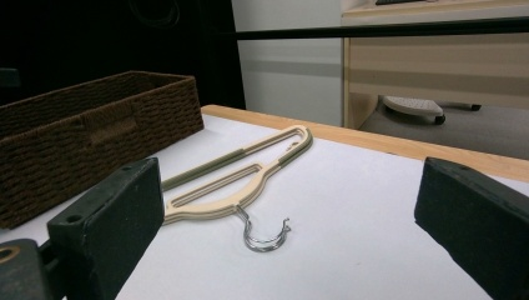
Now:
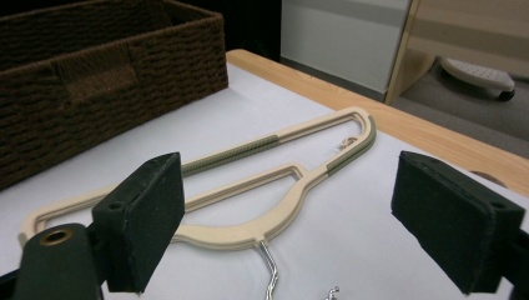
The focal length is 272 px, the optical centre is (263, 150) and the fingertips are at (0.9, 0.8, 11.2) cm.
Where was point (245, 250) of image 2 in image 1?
[227, 216]
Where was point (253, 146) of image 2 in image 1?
[226, 158]
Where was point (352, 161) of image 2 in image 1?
[298, 157]
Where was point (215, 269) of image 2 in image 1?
[208, 228]
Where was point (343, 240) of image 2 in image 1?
[294, 199]
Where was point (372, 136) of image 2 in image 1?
[309, 140]
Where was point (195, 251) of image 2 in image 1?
[193, 223]
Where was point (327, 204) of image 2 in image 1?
[281, 182]
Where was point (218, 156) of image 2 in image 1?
[202, 167]
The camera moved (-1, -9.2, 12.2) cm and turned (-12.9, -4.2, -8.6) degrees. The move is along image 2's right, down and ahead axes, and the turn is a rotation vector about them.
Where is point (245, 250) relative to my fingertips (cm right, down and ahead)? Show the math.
Same point in image 1: (227, 216)
Lens distortion: small
Without the rotation = (227, 216) rotated by (12.9, 4.2, 8.6) degrees = (243, 149)
Disparity in y = 149 − 250 = -101 px
Pixels from centre = 149 − 150 = -1 px
Depth = (focal length × move down − pixels from centre × move ahead) / disparity = (272 × (-9.2) − (-1) × 12.2) / (-101) = (-2502.4 − (-12.2)) / (-101) = -2490.2 / (-101) = 24.7 cm
Right of the camera = (x − centre x) × depth / focal length = (245 − 263) × 24.7 / 272 = -1.6 cm
Down from the camera = (y − centre y) × depth / focal length = (250 − 150) × 24.7 / 272 = 9.1 cm
Offset = (right, down, depth) − fingertips = (-1.6, 9.1, 24.7) − (0.9, 0.8, 11.2) = (-2.5, 8.3, 13.5) cm
Between the fingers? no
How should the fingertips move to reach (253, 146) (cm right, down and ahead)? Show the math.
Same point in image 1: (226, 158)
Lens distortion: small
Without the rotation = (226, 158) rotated by (12.9, 4.2, 8.6) degrees = (249, 92)
Disparity in y = 92 − 146 = -54 px
Pixels from centre = 92 − 150 = -58 px
Depth = (focal length × move down − pixels from centre × move ahead) / disparity = (272 × (-9.2) − (-58) × 12.2) / (-54) = (-2502.4 − (-707.6)) / (-54) = -1794.8 / (-54) = 33.2 cm
Right of the camera = (x − centre x) × depth / focal length = (253 − 263) × 33.2 / 272 = -1.2 cm
Down from the camera = (y − centre y) × depth / focal length = (146 − 150) × 33.2 / 272 = -0.5 cm
Offset = (right, down, depth) − fingertips = (-1.2, -0.5, 33.2) − (0.9, 0.8, 11.2) = (-2.1, -1.3, 22.0) cm
Between the fingers? no
